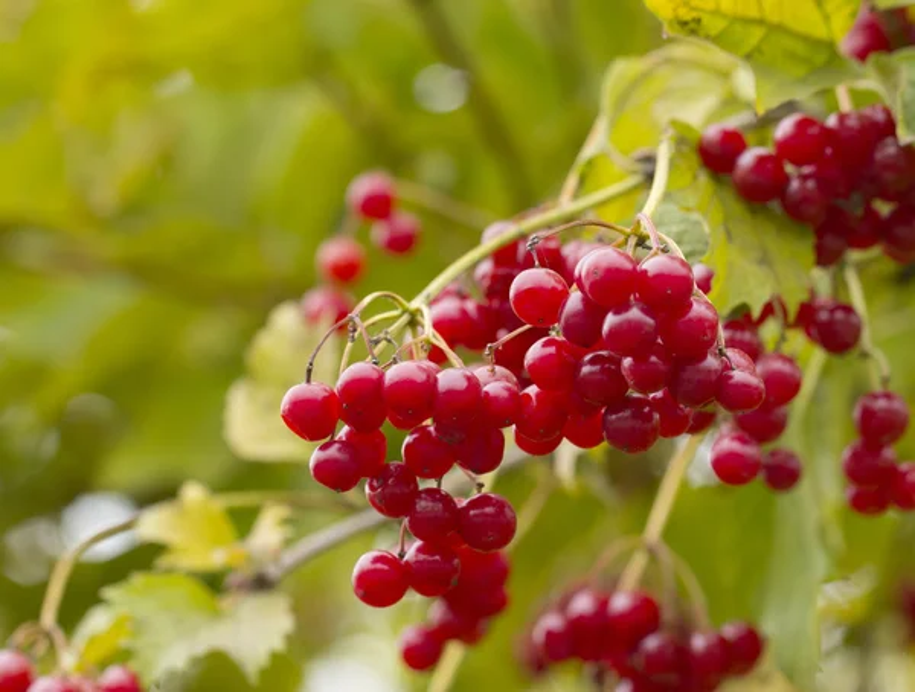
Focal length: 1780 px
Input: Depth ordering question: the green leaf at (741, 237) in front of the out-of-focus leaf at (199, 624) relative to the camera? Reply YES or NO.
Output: YES.
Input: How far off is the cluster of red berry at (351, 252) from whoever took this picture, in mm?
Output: Around 415 mm.
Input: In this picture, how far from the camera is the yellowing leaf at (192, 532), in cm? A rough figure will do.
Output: Around 35 cm.
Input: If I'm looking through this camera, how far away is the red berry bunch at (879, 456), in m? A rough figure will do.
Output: Around 0.31 m.
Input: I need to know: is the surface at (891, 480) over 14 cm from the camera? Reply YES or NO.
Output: YES.
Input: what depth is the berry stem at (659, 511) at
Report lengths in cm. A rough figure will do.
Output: Around 36 cm.
